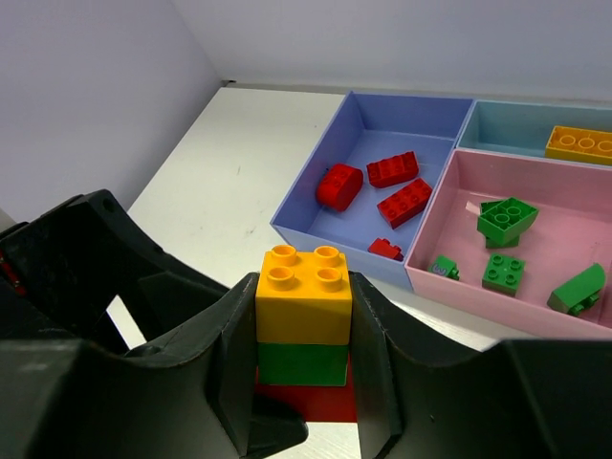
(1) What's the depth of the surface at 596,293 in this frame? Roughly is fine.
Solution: 13 in
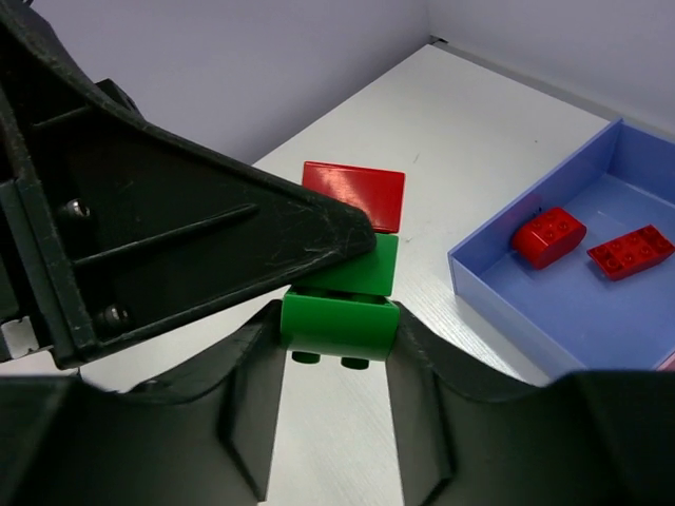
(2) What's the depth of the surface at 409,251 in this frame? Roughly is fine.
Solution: 19 in
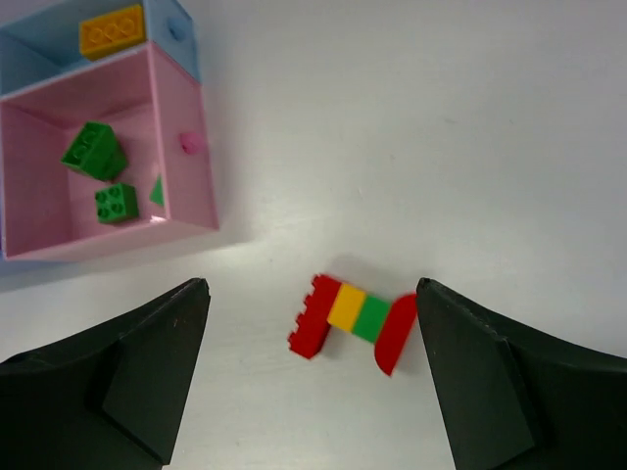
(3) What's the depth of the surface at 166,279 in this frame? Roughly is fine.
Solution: 14 in
